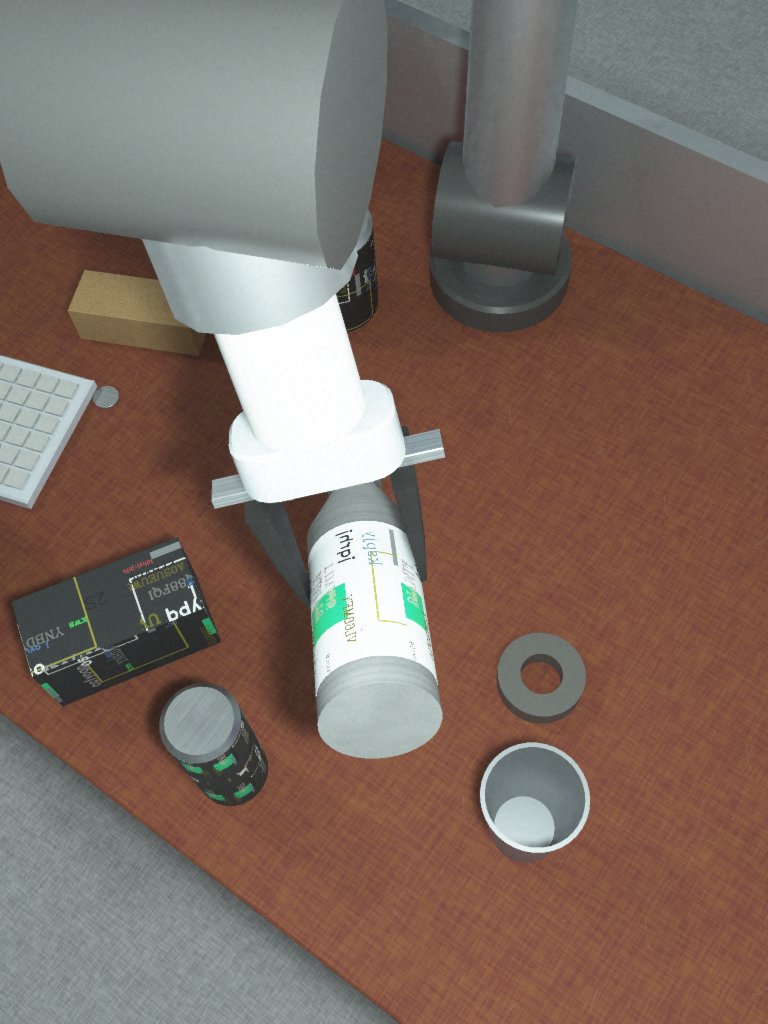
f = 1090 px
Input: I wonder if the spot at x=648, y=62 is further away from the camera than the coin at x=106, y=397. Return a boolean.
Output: True
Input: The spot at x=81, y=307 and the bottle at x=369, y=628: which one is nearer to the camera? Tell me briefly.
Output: The bottle at x=369, y=628 is nearer.
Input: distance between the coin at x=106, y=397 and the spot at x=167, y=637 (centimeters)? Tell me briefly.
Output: Close to 26.6 cm.
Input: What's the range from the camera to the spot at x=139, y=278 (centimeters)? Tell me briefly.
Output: About 98.2 cm from the camera.
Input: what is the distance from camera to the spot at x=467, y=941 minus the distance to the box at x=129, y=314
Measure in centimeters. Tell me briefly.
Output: -20.9 cm.
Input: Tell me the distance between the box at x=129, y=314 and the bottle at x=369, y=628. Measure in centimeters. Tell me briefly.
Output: roughly 57.1 cm
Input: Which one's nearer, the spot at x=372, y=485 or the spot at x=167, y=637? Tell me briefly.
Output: The spot at x=372, y=485 is nearer.
